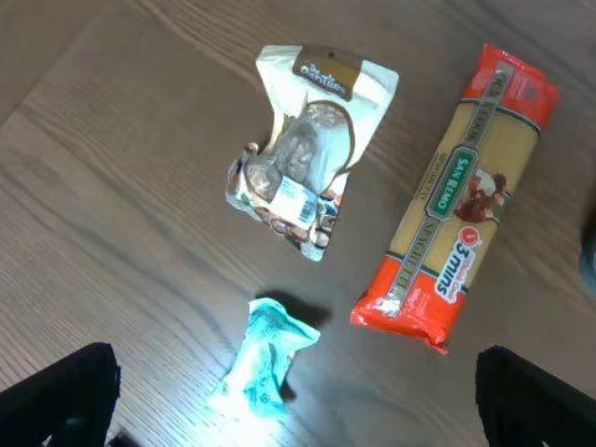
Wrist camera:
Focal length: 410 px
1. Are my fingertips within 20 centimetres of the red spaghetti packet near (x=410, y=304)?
No
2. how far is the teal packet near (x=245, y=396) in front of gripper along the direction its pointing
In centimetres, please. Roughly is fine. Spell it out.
Nineteen centimetres
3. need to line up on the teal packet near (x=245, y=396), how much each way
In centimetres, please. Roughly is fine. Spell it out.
Left five centimetres and down twenty-four centimetres
